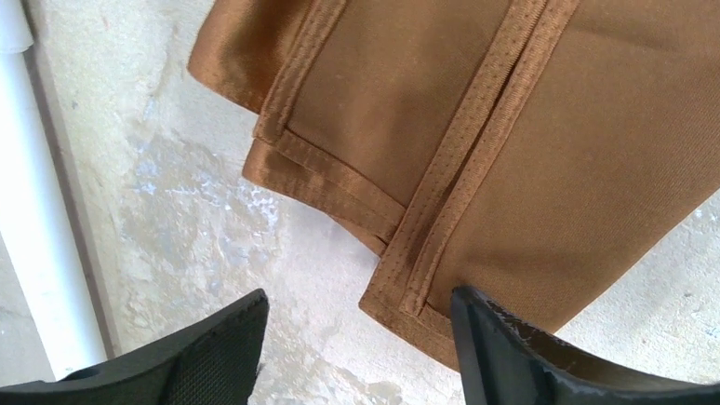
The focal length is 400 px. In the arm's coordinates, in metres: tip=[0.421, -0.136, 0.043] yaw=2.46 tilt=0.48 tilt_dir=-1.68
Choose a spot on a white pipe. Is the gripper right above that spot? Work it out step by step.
White pipe: pixel (22, 186)
Going straight down, the gripper lands at: (373, 281)
Error right in the image ~ -0.159 m
Error up in the image ~ 0.027 m
Image right, in the arm's axes = (cos(yaw), sin(yaw)) = (cos(2.46), sin(2.46)) = (-0.777, 0.630)
Image up, in the arm's axes = (-sin(yaw), cos(yaw)) = (-0.630, -0.777)
Move = error right * image right + error up * image up = -0.159 * (-0.777, 0.630) + 0.027 * (-0.630, -0.777) = (0.107, -0.121) m
Target = tip + move = (0.421, -0.136) + (0.107, -0.121) = (0.528, -0.257) m
Distance to move = sqrt(0.107**2 + (-0.121)**2) = 0.162 m
Lined up (within 0.02 m)? 0.162 >= 0.02, so no
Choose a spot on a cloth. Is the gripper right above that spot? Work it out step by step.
Cloth: pixel (507, 132)
Going straight down, the gripper lands at: (373, 281)
Error right in the image ~ 0.044 m
Error up in the image ~ 0.059 m
Image right, in the arm's axes = (cos(yaw), sin(yaw)) = (cos(2.46), sin(2.46)) = (-0.777, 0.630)
Image up, in the arm's axes = (-sin(yaw), cos(yaw)) = (-0.630, -0.777)
Move = error right * image right + error up * image up = 0.044 * (-0.777, 0.630) + 0.059 * (-0.630, -0.777) = (-0.071, -0.018) m
Target = tip + move = (0.421, -0.136) + (-0.071, -0.018) = (0.350, -0.154) m
Distance to move = sqrt((-0.071)**2 + (-0.018)**2) = 0.073 m
Lined up (within 0.02 m)? 0.073 >= 0.02, so no
